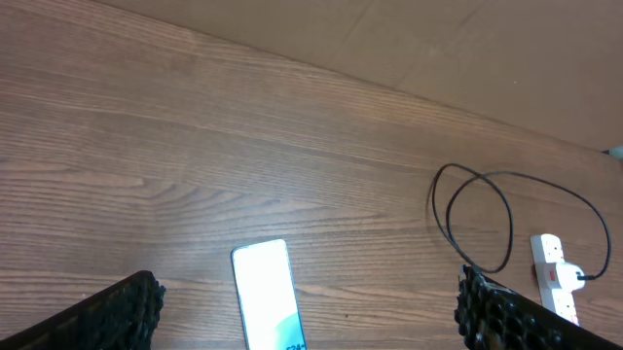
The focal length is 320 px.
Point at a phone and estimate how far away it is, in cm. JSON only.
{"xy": [265, 283], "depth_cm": 42.6}
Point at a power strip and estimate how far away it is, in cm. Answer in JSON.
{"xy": [557, 297], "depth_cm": 59.8}
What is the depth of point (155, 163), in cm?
42.5
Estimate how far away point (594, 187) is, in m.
0.787
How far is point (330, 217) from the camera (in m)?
0.498
